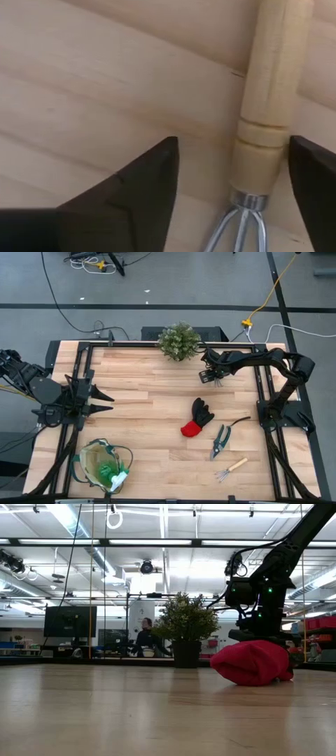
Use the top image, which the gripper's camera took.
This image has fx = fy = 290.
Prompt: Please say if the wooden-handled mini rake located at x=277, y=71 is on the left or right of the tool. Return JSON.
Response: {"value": "right"}

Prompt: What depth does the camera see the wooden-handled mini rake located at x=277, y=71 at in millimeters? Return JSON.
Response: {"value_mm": 92}

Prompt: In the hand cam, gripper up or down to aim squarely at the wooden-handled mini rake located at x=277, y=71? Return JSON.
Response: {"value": "up"}

